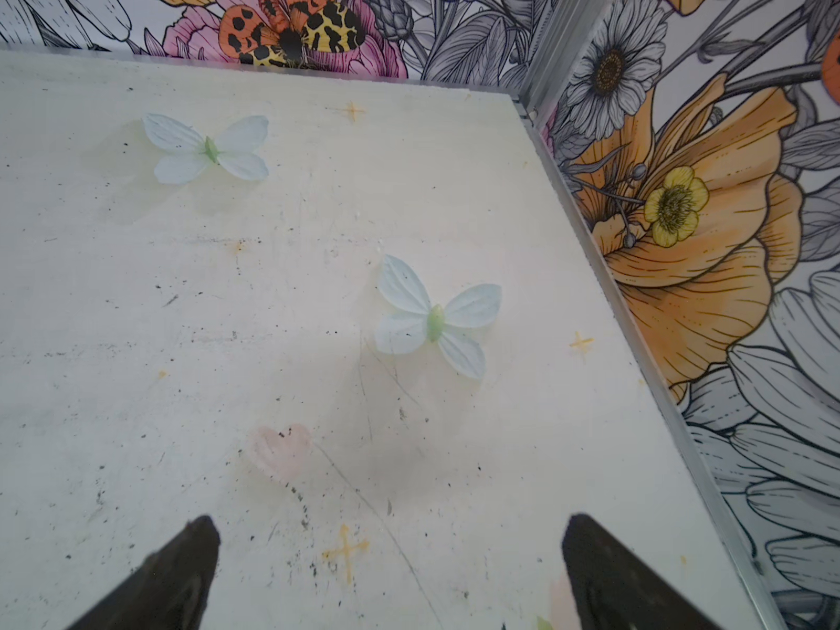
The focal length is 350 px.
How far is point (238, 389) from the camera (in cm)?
22.2
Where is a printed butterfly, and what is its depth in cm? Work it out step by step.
Position in the image: (305, 24)
Edges: (219, 33), (365, 33)
Size in pixels = 365 - 219 = 146 px
Physical size ≈ 15.2 cm
Depth = focal length · physical size / size in pixels = 350 · 15.2 / 146 = 36.4 cm
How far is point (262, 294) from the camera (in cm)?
25.4
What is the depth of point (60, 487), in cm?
18.5
